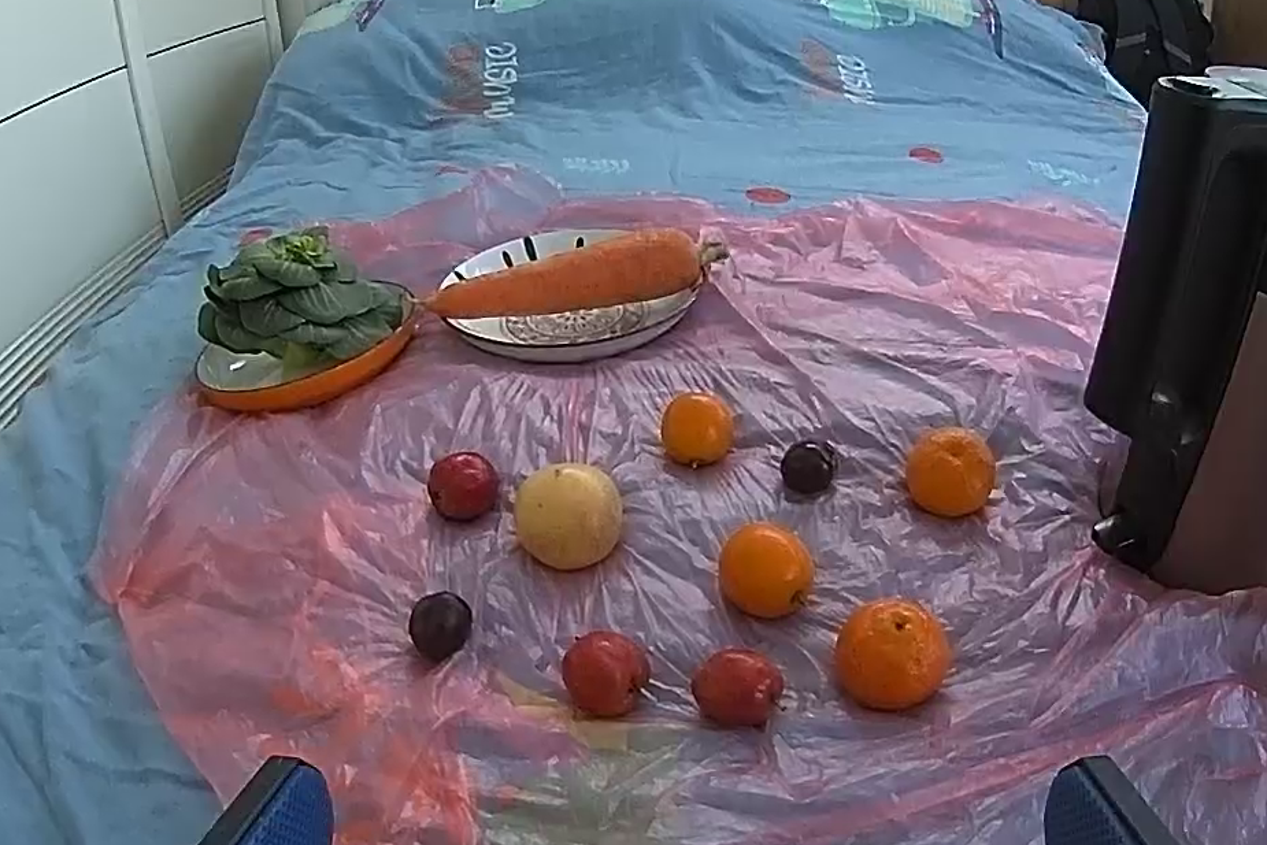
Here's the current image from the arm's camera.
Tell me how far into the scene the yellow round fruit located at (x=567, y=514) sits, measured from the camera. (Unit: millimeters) Its depth is about 376 millimeters.
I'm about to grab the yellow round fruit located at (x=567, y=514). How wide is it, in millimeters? 49 millimeters or so.
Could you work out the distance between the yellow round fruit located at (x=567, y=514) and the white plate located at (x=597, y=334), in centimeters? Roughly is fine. Somewhere around 21 centimeters.
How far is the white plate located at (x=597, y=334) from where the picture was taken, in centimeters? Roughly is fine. That's 55 centimeters.
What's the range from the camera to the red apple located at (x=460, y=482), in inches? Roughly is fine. Its depth is about 16 inches.
